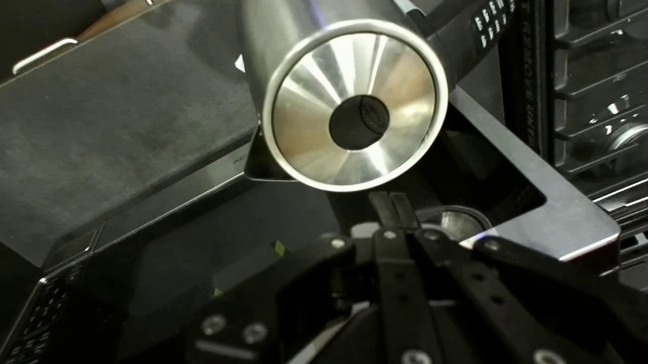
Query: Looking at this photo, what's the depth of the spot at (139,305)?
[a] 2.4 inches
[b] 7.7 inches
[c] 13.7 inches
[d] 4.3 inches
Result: c
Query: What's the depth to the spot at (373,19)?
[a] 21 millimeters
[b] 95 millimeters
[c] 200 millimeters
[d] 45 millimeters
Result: c
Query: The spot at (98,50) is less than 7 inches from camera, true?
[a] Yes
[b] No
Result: b
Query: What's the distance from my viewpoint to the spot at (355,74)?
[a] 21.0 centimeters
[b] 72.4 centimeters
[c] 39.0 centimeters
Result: a
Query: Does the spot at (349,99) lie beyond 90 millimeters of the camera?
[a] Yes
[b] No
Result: a
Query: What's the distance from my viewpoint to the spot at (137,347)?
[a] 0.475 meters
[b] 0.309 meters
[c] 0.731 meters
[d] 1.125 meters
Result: b
